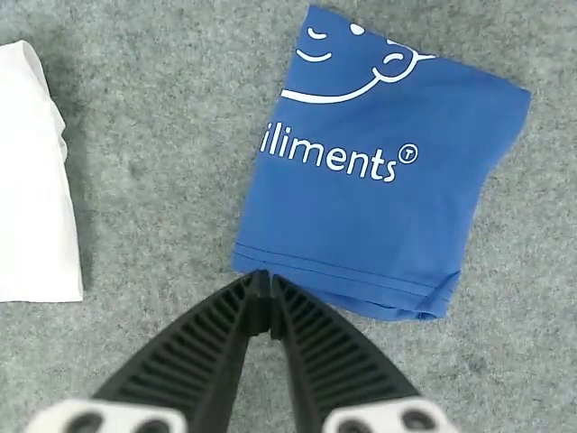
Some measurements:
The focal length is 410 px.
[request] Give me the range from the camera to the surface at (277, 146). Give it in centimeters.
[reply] The depth is 23.2cm.
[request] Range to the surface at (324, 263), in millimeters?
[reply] Roughly 236mm from the viewpoint.
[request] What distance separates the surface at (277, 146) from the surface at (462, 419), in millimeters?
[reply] Roughly 226mm.
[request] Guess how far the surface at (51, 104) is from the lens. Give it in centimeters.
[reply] Roughly 23.2cm from the viewpoint.
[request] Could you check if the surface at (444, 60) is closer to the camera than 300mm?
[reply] Yes
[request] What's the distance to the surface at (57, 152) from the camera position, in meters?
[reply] 0.237m, roughly.
